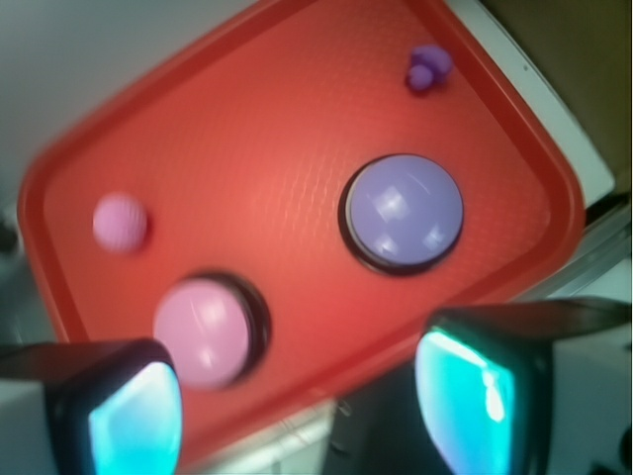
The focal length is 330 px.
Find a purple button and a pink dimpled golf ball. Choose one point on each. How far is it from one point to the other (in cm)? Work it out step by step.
Purple button: at (404, 211), depth ≈ 21.1 cm
Pink dimpled golf ball: at (120, 223), depth ≈ 25.1 cm
Difference in the image plane ≈ 20.8 cm
Depth difference = 25.1 - 21.1 = 4.0 cm
Distance = √(difference in the image plane² + depth difference²) = √(20.8² + 4.0²) = 21.2 cm
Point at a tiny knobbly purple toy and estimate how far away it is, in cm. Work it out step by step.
Position in the image: (427, 68)
Edge pixels: (410, 68), (452, 68)
Size in the image = 452 - 410 = 42 px
Actual size ≈ 3.0 cm
Depth = focal length × actual size / size in the image = 330 × 3.0 / 42 = 23.6 cm
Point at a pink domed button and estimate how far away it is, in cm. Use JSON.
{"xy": [204, 332], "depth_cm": 22.0}
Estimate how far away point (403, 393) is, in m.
0.223
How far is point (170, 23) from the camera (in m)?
0.275
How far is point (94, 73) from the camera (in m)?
0.282
